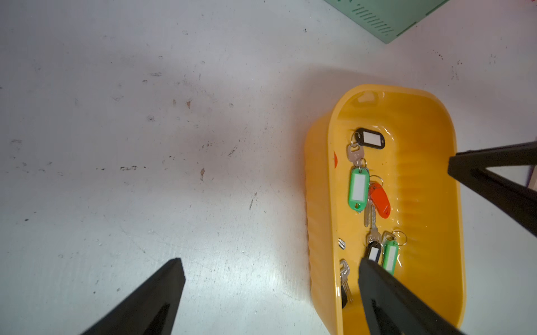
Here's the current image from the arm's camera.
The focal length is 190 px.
How far do the fingertips need to slide left or right to match up with the yellow storage box @ [407, 114]?
Options: left by 0.160 m | right by 0.160 m
Answer: right by 0.160 m
Does the end effector need a leftward or rightward shift to align with the red tag @ [379, 198]?
Options: left | right
Answer: right
Along the approach direction, how far is the red tag @ [379, 198] past the fingertips?
Options: 0.136 m | 0.213 m
Answer: 0.136 m
Compute the depth of the yellow storage box @ [407, 114] in camera coordinates.
Options: 0.217 m | 0.455 m | 0.953 m
Answer: 0.217 m
How should I move, left or right, to get my gripper in line with the green-tagged key @ [390, 248]?
Options: left | right
Answer: right
